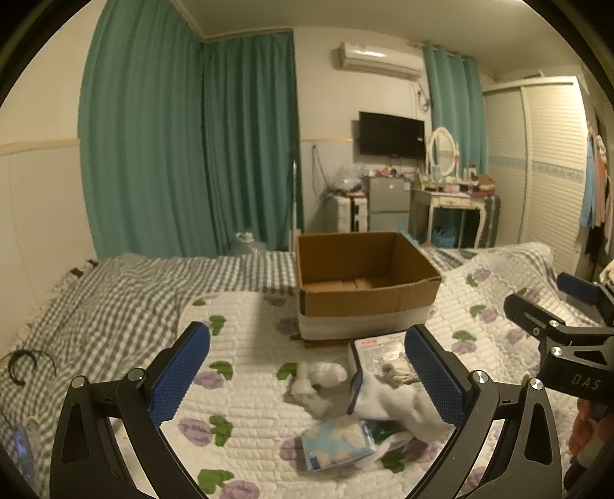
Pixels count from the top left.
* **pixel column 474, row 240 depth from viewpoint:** 205cm
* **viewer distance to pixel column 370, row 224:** 190cm
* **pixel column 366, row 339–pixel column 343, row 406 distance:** 10cm
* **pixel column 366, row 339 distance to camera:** 30cm
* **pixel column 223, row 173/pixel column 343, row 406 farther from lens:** pixel column 223, row 173
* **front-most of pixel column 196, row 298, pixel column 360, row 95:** pixel column 196, row 298
